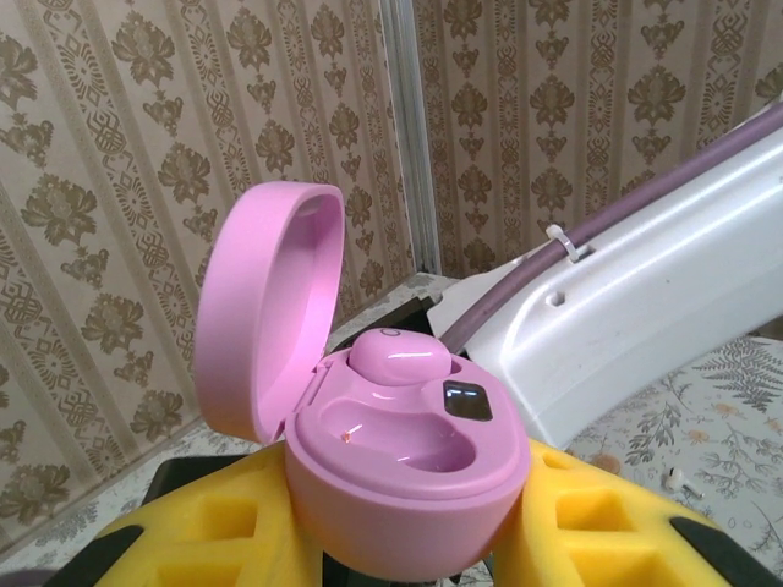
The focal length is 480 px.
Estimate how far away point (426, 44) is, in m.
0.787
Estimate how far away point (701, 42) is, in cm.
56.8
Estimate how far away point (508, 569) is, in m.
0.066
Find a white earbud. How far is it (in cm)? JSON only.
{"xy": [678, 482], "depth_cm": 42.9}
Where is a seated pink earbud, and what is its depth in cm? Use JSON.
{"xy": [393, 357], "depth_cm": 9.2}
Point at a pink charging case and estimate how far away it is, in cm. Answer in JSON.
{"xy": [349, 416], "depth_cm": 8.1}
